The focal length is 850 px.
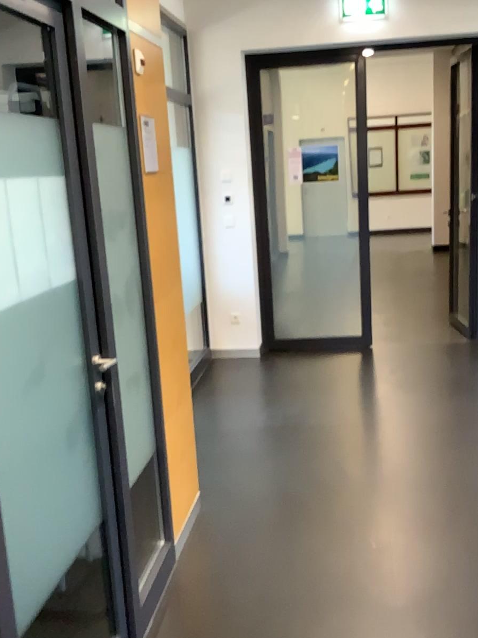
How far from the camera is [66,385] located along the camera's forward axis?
96.9 inches

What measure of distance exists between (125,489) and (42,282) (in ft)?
2.88

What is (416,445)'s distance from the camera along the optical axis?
468 cm

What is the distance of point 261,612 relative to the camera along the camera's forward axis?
3037 mm

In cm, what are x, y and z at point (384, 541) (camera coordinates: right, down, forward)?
(62, 94, 354)

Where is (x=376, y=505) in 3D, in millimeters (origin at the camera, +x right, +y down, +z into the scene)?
(644, 869, 3925)

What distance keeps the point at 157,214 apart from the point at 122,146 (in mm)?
542

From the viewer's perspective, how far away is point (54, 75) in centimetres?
254

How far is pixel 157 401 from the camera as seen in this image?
11.3 ft

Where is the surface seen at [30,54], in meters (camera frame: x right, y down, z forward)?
(-0.81, -1.03, 3.41)

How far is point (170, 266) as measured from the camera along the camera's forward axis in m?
3.64

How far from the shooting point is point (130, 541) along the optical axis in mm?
3028

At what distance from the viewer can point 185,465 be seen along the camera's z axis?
144 inches

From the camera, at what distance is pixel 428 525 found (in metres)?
3.67
